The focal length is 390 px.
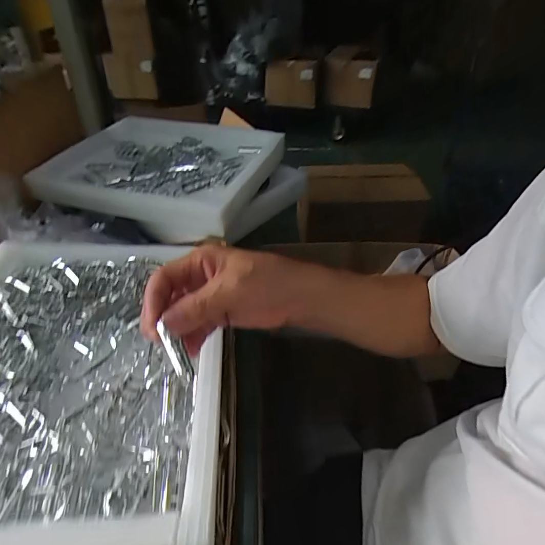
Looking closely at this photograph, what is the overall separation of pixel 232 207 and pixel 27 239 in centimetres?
27.2

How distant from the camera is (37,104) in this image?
0.700 m

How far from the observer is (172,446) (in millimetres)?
299

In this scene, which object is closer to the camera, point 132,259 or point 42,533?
point 42,533

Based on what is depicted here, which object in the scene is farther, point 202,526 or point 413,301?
point 413,301

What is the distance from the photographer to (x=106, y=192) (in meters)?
0.593

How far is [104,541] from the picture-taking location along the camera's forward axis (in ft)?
0.822

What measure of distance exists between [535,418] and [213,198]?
0.457 metres

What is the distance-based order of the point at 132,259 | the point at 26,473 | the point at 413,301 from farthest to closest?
the point at 132,259, the point at 413,301, the point at 26,473

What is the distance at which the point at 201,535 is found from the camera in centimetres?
25.5

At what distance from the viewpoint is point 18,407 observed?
0.328 meters

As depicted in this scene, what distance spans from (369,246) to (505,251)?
89.9cm

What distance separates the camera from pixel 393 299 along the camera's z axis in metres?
0.435

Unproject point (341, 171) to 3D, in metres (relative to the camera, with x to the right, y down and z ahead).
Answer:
(0.329, -0.480, 1.854)

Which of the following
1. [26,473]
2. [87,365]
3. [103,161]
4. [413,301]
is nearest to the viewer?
[26,473]

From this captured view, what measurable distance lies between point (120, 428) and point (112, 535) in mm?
87

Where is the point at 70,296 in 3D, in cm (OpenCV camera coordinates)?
(-22.0, 2.6, 42.5)

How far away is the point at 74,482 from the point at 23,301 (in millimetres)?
223

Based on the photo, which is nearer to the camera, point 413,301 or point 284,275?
point 284,275

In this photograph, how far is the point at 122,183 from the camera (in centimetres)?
62.6

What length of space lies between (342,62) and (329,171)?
694mm

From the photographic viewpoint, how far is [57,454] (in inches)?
11.59

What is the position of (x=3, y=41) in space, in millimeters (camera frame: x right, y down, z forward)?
(-421, -361, 612)
